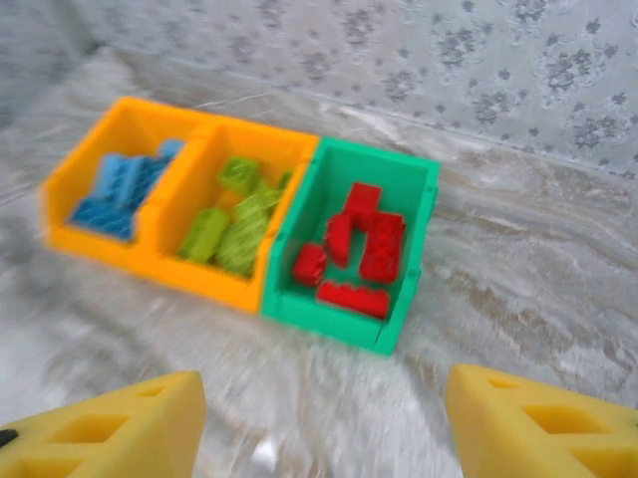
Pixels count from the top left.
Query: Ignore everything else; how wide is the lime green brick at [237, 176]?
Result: ~3.9 cm
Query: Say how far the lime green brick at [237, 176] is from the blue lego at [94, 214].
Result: ~15.0 cm
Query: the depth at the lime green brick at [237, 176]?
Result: ~41.4 cm
